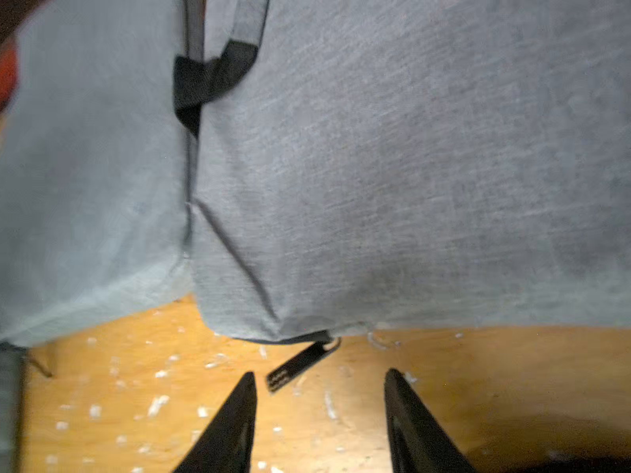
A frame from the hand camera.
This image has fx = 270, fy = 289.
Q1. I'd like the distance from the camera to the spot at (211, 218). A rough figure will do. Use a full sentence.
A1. The spot at (211, 218) lies at roughly 14 cm from the camera.

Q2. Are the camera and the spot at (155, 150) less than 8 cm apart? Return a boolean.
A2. False

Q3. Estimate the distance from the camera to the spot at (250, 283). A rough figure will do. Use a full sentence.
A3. Along the camera's viewing axis, the spot at (250, 283) is 12 cm out.

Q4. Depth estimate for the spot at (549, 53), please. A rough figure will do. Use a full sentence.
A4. The spot at (549, 53) appears at a camera distance of 9 cm.

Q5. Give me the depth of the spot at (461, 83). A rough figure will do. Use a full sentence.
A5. Relative to the camera, the spot at (461, 83) sits at a depth of 10 cm.

